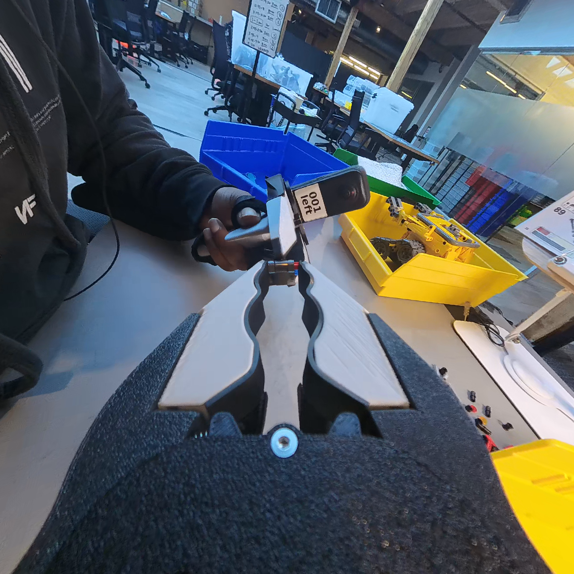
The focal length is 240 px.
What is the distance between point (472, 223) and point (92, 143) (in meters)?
5.522

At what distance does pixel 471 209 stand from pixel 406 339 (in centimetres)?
537.2

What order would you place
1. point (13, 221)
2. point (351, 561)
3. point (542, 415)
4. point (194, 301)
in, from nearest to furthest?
point (351, 561) < point (13, 221) < point (194, 301) < point (542, 415)

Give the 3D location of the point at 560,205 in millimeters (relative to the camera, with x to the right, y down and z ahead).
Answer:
(402, -120, 354)

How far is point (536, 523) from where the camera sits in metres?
0.224

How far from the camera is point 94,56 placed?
9.70 inches

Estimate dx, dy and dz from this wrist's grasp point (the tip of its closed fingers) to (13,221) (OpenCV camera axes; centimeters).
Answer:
(-18.9, -3.1, 1.4)

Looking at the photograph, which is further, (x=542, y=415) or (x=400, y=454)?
(x=542, y=415)

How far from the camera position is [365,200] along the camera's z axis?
0.861ft

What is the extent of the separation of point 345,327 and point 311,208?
8.91 inches

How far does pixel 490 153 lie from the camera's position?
13.469ft

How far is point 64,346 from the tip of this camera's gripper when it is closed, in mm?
195

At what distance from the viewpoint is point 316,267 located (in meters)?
0.412

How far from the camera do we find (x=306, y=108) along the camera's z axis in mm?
2059

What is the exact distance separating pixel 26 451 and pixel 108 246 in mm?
208

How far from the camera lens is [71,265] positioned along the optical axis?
21.9 centimetres

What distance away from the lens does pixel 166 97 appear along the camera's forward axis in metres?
3.363

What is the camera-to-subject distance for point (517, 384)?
36.5cm

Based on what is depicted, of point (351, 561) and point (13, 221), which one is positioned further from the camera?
point (13, 221)

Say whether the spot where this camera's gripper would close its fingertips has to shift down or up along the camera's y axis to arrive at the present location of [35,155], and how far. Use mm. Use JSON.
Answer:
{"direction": "up", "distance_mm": 80}

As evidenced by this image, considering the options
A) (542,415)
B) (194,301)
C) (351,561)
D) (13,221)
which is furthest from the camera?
(542,415)

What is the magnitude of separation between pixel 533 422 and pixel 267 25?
8.151 feet

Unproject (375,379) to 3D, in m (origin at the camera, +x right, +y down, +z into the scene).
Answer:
(0.025, 0.027, 0.069)

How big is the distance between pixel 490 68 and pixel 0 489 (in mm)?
6970

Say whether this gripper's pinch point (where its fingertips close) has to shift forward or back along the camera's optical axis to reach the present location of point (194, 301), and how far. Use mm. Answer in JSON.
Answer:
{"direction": "forward", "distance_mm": 118}

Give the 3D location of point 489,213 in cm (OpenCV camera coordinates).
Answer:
(349.3, -126.8, 415.9)

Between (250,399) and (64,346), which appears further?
(64,346)
